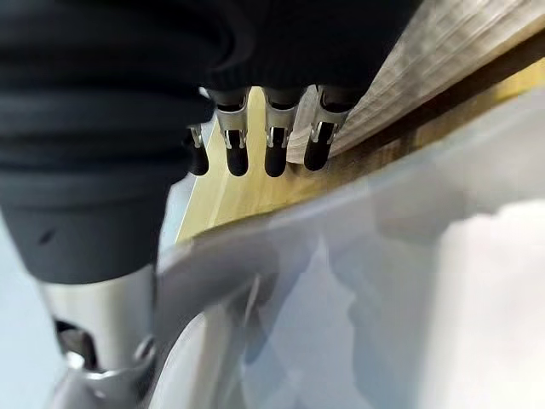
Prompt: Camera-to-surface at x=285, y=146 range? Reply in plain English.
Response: The surface at x=285, y=146 lies at roughly 15.1 cm from the camera.

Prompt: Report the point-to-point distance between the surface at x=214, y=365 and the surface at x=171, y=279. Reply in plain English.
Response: Going straight from the surface at x=214, y=365 to the surface at x=171, y=279 covers 6.9 cm.

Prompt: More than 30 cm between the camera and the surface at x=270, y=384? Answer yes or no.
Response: no

